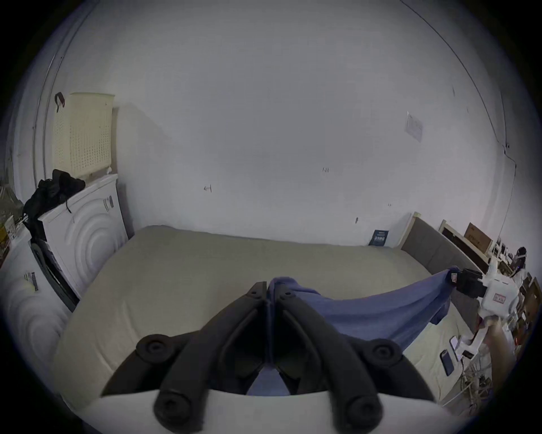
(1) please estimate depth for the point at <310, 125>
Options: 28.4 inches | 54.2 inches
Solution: 28.4 inches
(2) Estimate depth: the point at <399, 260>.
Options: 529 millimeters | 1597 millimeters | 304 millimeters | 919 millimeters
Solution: 919 millimeters
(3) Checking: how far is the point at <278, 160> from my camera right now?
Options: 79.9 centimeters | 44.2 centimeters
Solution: 79.9 centimeters
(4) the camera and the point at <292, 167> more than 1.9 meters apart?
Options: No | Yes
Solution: No
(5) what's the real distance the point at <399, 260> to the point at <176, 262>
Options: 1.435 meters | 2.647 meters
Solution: 1.435 meters
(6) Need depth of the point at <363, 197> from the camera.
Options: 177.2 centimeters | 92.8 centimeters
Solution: 92.8 centimeters
